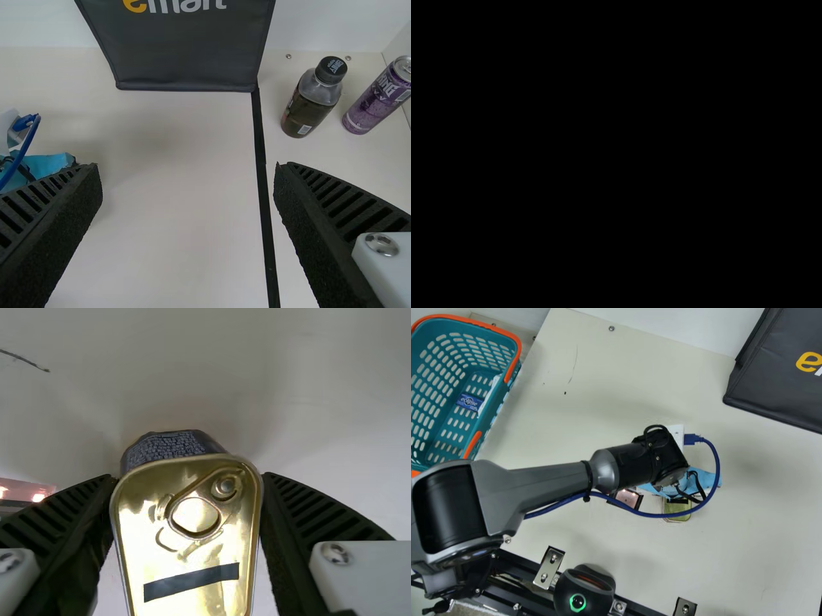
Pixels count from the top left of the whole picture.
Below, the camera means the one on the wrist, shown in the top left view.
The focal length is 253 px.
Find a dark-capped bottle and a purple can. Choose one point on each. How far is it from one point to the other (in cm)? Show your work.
Dark-capped bottle: at (311, 100), depth ≈ 39.1 cm
Purple can: at (379, 95), depth ≈ 40.8 cm
Difference in the image plane ≈ 12.1 cm
Depth difference = 40.8 − 39.1 = 1.7 cm
Total distance = √(difference in the image plane² + depth difference²) = √(12.1² + 1.7²) = 12.2 cm
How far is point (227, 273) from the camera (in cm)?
39.1
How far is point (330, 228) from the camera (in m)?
0.073
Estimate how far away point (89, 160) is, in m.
0.471
